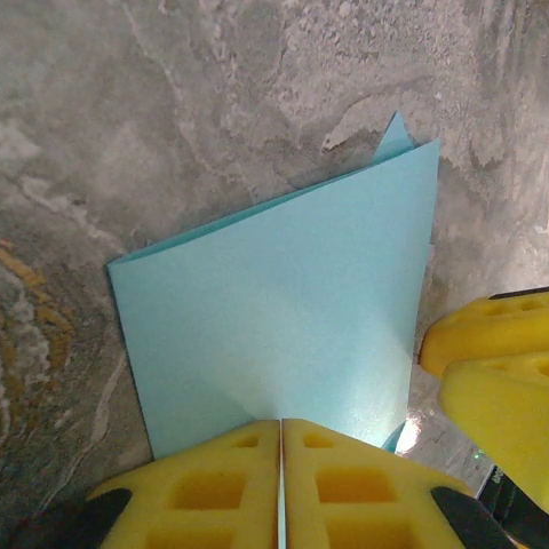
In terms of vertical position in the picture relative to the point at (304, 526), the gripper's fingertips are further up.
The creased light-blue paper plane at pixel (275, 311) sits 29 millimeters from the gripper's fingertips.
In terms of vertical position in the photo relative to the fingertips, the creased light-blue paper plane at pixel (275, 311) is further up.
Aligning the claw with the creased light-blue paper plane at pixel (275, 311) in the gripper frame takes 1 millimeter left and 29 millimeters up.
